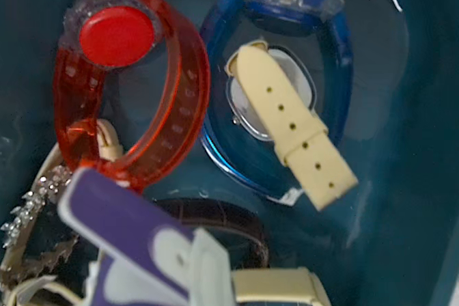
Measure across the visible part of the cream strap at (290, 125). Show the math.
True size ≈ 5.5 cm
Edges: (239, 48), (339, 197)
Apparent size = √((339 − 239)² + (197 − 48)²) = 179 px
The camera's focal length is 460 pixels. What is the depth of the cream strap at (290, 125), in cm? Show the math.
Distance from the camera = focal length × true size / apparent size = 460 × 5.5 / 179 = 14.1 cm
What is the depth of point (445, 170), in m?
0.15
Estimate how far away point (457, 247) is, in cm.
13.3
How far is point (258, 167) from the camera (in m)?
0.20
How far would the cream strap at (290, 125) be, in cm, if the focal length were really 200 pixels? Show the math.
Distance from the camera = focal length × true size / apparent size = 200 × 5.5 / 179 = 6.1 cm
